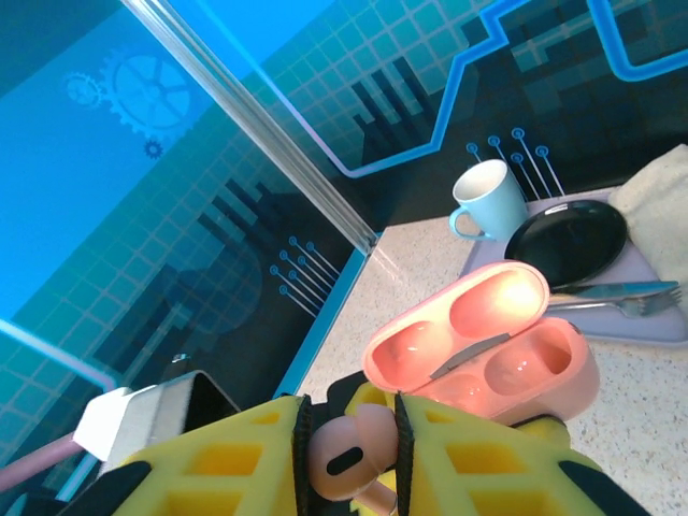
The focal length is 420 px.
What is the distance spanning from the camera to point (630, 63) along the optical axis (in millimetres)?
459

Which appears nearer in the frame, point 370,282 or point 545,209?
point 545,209

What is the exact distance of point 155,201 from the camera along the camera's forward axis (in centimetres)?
68.0

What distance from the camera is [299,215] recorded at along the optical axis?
34.00 inches

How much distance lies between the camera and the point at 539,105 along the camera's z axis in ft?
1.781

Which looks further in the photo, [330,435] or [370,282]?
[370,282]

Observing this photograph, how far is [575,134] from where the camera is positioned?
21.65 inches

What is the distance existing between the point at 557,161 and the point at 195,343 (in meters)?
0.629

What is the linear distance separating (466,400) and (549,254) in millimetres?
495

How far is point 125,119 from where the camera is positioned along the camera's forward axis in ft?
2.166

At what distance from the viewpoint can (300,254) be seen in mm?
856

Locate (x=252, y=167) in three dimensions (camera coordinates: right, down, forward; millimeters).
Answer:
(-178, -181, 799)

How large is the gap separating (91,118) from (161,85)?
0.131 metres

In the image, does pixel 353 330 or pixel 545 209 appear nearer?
pixel 545 209

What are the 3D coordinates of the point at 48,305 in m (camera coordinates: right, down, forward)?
(-0.411, 0.060, 0.577)

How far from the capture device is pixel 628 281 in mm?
468

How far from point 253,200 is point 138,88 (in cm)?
26.0
